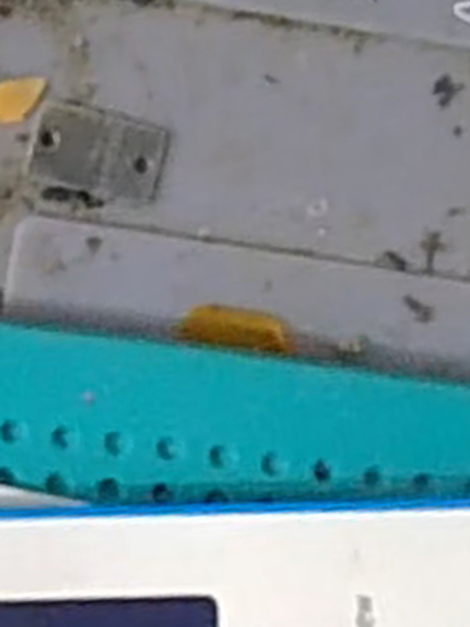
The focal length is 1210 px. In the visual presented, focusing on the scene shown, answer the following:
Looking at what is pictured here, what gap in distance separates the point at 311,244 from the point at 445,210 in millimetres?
12

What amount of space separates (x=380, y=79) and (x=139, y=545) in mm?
45

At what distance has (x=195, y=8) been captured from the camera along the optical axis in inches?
4.05

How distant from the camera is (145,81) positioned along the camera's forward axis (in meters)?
0.103

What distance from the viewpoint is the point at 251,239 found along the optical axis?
0.105 metres

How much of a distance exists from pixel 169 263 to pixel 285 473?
0.019 metres

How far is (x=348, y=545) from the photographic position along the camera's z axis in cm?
9.5

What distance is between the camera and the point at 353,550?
0.095 meters

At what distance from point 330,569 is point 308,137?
1.41 inches

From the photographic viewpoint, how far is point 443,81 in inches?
4.24

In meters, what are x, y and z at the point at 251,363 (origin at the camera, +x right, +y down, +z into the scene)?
(0.001, 0.004, 0.099)

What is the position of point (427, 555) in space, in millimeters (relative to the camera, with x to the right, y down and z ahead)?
(14, 18, 97)

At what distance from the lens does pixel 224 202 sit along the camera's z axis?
0.104 metres

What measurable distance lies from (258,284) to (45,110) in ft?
0.077

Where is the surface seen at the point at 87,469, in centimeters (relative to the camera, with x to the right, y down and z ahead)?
(-1.2, 1.2, 9.6)

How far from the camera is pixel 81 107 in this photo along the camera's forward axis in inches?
3.99

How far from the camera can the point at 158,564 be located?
0.303 feet
